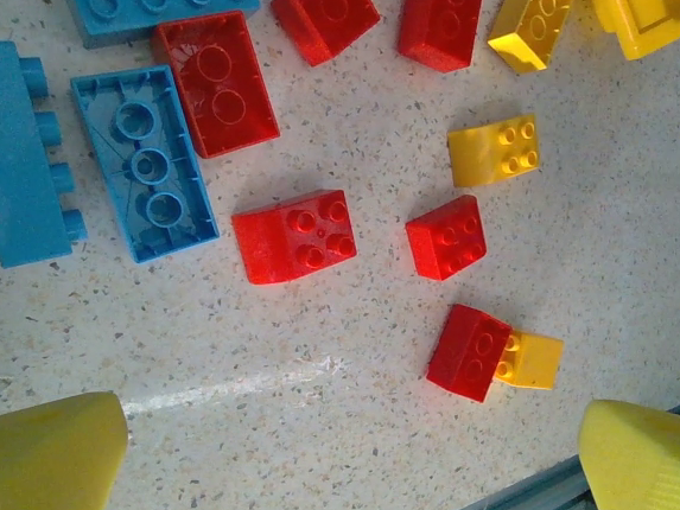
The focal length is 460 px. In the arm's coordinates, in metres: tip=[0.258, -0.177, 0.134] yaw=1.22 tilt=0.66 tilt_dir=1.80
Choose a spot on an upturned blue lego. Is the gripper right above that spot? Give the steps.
Upturned blue lego: pixel (144, 164)
Where the gripper would land: (193, 301)
Offset right in the image ≈ -0.019 m
Offset up in the image ≈ 0.056 m
Image right, in the arm's axes = (cos(yaw), sin(yaw)) = (cos(1.22), sin(1.22)) = (0.344, 0.939)
Image up, in the arm's axes = (-sin(yaw), cos(yaw)) = (-0.939, 0.344)
Move = offset right × image right + offset up × image up = -0.019 × (0.344, 0.939) + 0.056 × (-0.939, 0.344) = (-0.059, 0.001) m
Target = tip + move = (0.258, -0.177) + (-0.059, 0.001) = (0.199, -0.176) m
Distance to move = √((-0.059)² + 0.001²) = 0.059 m
Lined up (within 0.02 m)? 0.059 ≥ 0.02, so no
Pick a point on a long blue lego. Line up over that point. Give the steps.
Long blue lego: pixel (18, 151)
Where the gripper would land: (193, 301)
Offset right in the image ≈ -0.056 m
Offset up in the image ≈ 0.058 m
Image right, in the arm's axes = (cos(yaw), sin(yaw)) = (cos(1.22), sin(1.22)) = (0.344, 0.939)
Image up, in the arm's axes = (-sin(yaw), cos(yaw)) = (-0.939, 0.344)
Move = offset right × image right + offset up × image up = -0.056 × (0.344, 0.939) + 0.058 × (-0.939, 0.344) = (-0.074, -0.033) m
Target = tip + move = (0.258, -0.177) + (-0.074, -0.033) = (0.184, -0.210) m
Distance to move = √((-0.074)² + (-0.033)²) = 0.081 m
Lined up before the move (within 0.02 m)? 0.081 ≥ 0.02, so no
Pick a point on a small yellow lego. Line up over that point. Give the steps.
Small yellow lego: pixel (533, 361)
Where the gripper would land: (193, 301)
Offset right in the image ≈ 0.187 m
Offset up in the image ≈ -0.053 m
Image right, in the arm's axes = (cos(yaw), sin(yaw)) = (cos(1.22), sin(1.22)) = (0.344, 0.939)
Image up, in the arm's axes = (-sin(yaw), cos(yaw)) = (-0.939, 0.344)
Move = offset right × image right + offset up × image up = 0.187 × (0.344, 0.939) + (-0.053) × (-0.939, 0.344) = (0.114, 0.157) m
Target = tip + move = (0.258, -0.177) + (0.114, 0.157) = (0.372, -0.020) m
Distance to move = √(0.114² + 0.157²) = 0.194 m
Lined up before the move (within 0.02 m)? 0.194 ≥ 0.02, so no
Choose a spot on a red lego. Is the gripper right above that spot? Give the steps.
Red lego: pixel (474, 348)
Where the gripper would land: (193, 301)
Offset right in the image ≈ 0.146 m
Offset up in the image ≈ -0.041 m
Image right, in the arm's axes = (cos(yaw), sin(yaw)) = (cos(1.22), sin(1.22)) = (0.344, 0.939)
Image up, in the arm's axes = (-sin(yaw), cos(yaw)) = (-0.939, 0.344)
Move = offset right × image right + offset up × image up = 0.146 × (0.344, 0.939) + (-0.041) × (-0.939, 0.344) = (0.089, 0.123) m
Target = tip + move = (0.258, -0.177) + (0.089, 0.123) = (0.347, -0.054) m
Distance to move = √(0.089² + 0.123²) = 0.152 m
Lined up (within 0.02 m)? 0.152 ≥ 0.02, so no
